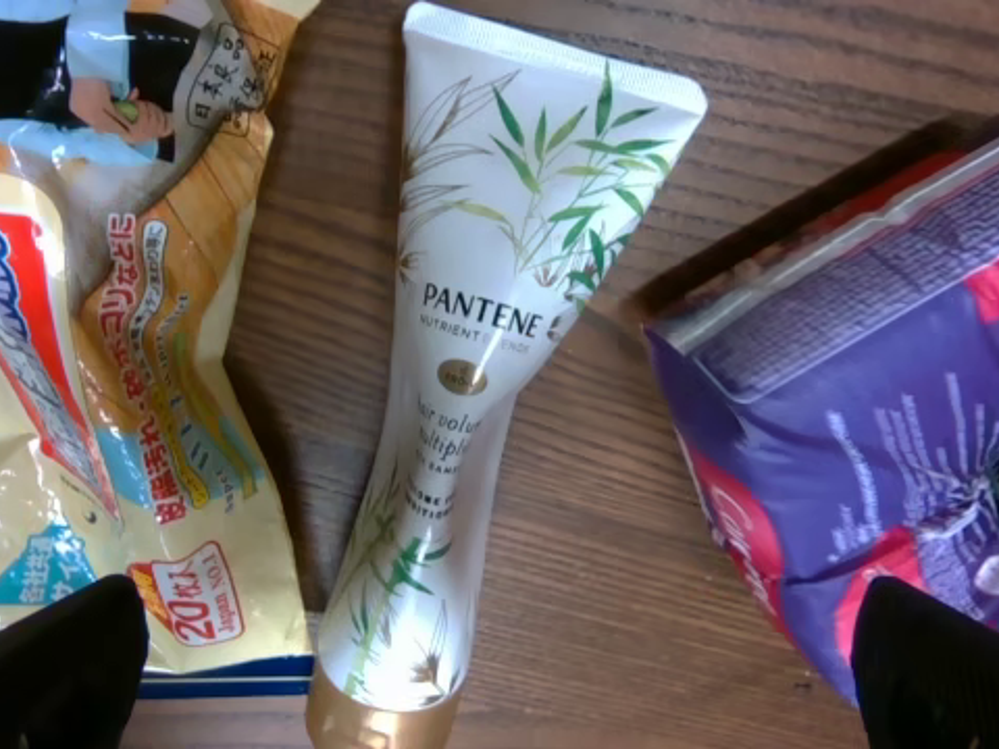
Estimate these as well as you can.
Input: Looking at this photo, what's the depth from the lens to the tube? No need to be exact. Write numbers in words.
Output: sixteen centimetres
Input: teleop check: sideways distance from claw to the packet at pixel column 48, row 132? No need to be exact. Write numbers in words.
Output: left: nine centimetres
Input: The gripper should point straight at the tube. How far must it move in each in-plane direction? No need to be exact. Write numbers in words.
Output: right: two centimetres / up: five centimetres
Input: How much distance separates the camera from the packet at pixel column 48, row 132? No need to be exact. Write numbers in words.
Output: fourteen centimetres
